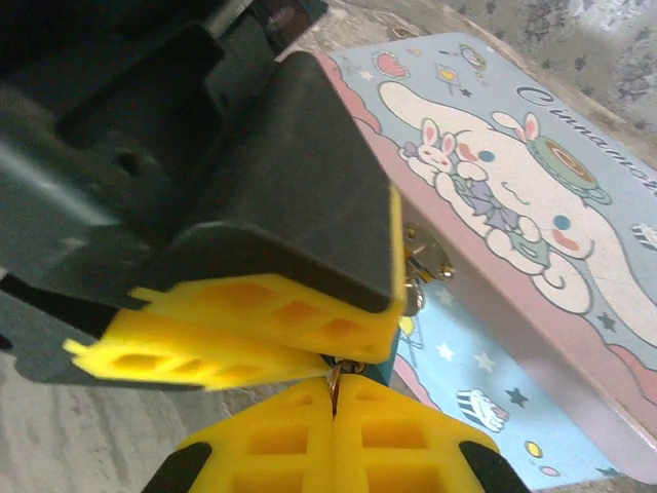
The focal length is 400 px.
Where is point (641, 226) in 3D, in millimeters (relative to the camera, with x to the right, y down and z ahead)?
(115, -8, 147)

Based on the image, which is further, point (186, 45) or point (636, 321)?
point (636, 321)

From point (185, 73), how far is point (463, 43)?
18.6cm

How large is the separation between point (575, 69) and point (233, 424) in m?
0.505

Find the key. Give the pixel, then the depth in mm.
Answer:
[338,375], 90 mm

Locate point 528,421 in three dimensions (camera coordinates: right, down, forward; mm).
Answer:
(63, 55, 126)

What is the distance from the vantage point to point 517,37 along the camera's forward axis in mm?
444

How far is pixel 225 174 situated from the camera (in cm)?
4.9

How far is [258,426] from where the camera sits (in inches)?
2.79

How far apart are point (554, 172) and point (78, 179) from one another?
16.1 centimetres

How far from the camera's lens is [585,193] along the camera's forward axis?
0.490 feet

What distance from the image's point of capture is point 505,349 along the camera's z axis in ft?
0.374

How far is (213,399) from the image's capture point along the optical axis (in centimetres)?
14.2

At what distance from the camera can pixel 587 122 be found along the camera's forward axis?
0.186 meters

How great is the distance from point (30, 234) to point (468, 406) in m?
0.145

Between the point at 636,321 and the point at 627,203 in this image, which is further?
the point at 627,203

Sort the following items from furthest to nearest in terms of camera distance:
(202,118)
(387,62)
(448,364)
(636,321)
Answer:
(387,62) > (448,364) > (636,321) > (202,118)

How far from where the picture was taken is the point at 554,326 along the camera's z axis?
10.7 cm

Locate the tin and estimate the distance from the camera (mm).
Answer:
(493, 205), 129 mm
